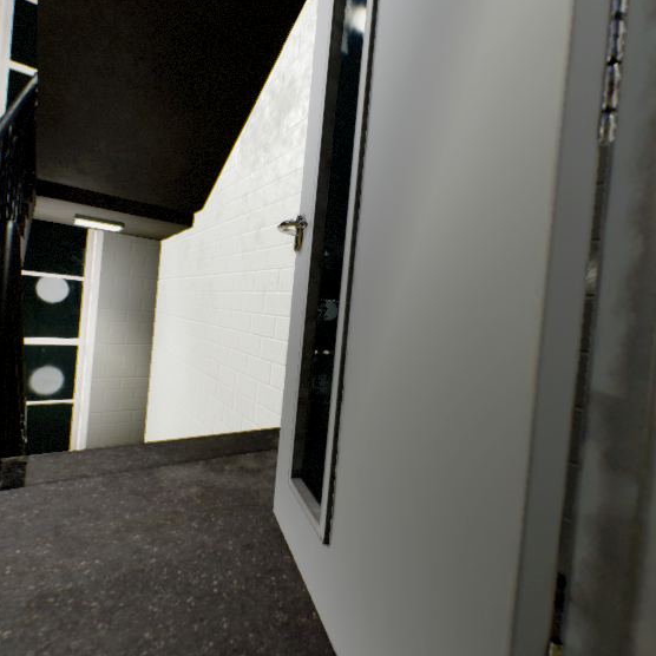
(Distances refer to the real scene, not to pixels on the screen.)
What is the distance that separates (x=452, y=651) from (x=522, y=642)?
4.5 inches

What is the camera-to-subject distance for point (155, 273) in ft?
18.6

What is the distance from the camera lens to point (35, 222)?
4894 mm

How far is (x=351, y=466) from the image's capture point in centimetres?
81

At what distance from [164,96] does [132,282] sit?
3.24 meters

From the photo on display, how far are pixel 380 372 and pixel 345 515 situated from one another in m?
0.33

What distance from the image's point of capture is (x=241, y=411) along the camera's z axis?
120 inches

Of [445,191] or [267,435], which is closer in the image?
[445,191]

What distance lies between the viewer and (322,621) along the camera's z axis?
886 millimetres

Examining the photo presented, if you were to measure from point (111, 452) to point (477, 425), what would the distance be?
1.75m

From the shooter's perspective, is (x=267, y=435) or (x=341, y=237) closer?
(x=341, y=237)

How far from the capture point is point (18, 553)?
3.30 ft

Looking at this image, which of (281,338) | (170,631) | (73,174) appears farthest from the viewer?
(73,174)

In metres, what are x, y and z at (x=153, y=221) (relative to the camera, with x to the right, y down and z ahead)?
(-2.01, -1.23, 4.25)

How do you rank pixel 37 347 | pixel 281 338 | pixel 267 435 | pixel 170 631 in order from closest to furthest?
pixel 170 631
pixel 267 435
pixel 281 338
pixel 37 347

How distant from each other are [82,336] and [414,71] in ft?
19.5

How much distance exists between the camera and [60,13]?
2.30 meters

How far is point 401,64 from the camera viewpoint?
2.37ft

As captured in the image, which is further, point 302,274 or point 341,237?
point 302,274

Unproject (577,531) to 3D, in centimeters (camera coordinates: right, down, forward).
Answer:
(28, 23, 44)

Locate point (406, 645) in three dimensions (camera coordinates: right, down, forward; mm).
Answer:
(118, 483, 593)

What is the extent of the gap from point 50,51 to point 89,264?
3339mm

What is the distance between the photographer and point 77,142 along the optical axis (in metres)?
3.10
